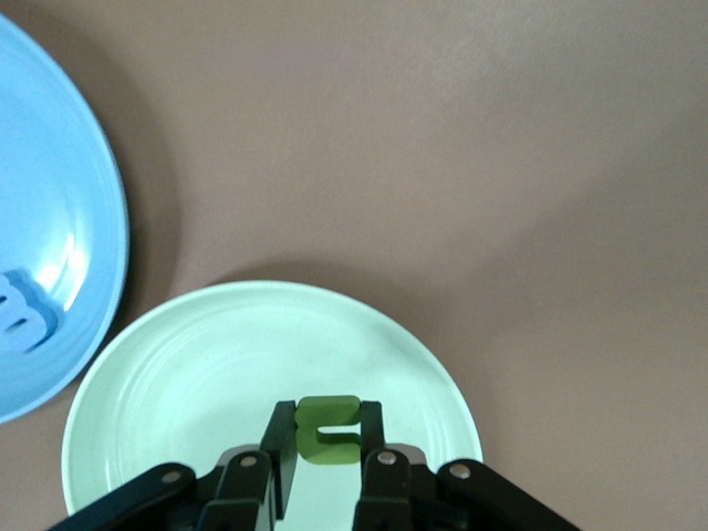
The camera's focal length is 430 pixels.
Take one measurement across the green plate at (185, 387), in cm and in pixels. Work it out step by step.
Real span ≈ 16.8 cm
Edge pixels: (71, 407), (439, 363)
Span in the image = √((439 - 71)² + (407 - 363)²) = 371 px
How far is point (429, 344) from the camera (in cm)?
21.5
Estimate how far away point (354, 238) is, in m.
0.207
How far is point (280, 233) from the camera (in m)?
0.208
